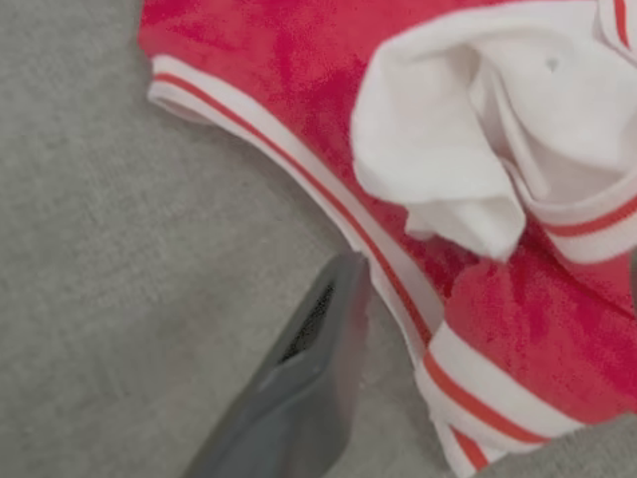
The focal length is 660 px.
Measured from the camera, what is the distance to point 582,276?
5.53 inches

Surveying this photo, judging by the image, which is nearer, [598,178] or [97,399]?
[598,178]

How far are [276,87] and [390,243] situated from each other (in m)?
0.055

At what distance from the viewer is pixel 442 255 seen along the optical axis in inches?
7.04

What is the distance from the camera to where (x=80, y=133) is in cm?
19.5

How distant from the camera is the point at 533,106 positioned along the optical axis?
0.427 ft

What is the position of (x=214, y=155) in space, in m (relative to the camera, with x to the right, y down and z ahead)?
(-0.027, -0.023, 0.194)

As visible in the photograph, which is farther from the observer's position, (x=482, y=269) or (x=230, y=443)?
(x=482, y=269)

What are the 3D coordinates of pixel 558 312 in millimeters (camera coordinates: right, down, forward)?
(55, 18, 150)

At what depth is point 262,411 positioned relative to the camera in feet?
0.276

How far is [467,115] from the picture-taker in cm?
14.0

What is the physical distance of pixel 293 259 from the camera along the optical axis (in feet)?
0.607

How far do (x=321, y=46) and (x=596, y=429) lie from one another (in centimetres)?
13.5

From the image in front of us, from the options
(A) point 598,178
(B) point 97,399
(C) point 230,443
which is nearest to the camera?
(C) point 230,443

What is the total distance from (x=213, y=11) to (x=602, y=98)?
0.120 meters

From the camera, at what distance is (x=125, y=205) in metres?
0.188

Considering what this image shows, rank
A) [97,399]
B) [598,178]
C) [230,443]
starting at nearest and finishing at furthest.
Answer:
1. [230,443]
2. [598,178]
3. [97,399]

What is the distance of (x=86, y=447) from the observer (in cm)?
16.9

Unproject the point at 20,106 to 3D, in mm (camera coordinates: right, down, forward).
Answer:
(-76, -36, 197)

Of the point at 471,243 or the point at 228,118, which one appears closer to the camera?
the point at 471,243

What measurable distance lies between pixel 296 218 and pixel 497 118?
0.070 m

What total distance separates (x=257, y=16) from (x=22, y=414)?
0.382ft

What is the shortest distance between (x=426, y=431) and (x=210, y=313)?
0.200 ft
